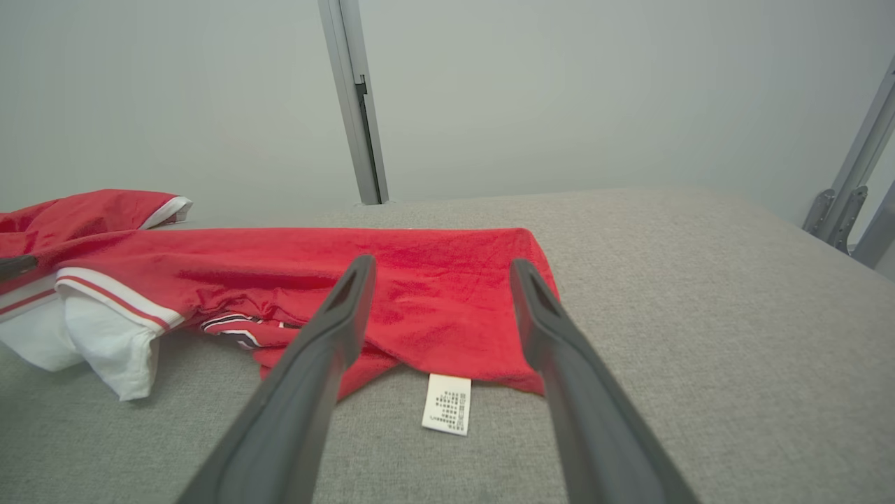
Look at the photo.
Question: Based on this photo, what's the distance between the label at [448, 403] and the item at [448, 281]?
Answer: around 9.0 cm

Question: Camera distance of the label at [448, 403]?
Answer: around 19.5 cm

Question: Does the label at [448, 403] measure wider than 4 cm across?
Answer: no

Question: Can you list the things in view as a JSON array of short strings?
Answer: ["red and white garment", "white printed tag", "two grey gripper fingers", "grey textured surface", "pale wall panels", "metal frame posts"]

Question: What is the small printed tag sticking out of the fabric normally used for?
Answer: It normally gives information about the garment, such as its material and how to wash it.

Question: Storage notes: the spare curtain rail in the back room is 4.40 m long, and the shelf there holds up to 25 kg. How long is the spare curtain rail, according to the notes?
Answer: 4.40 m

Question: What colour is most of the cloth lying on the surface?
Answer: Most of the cloth is red.

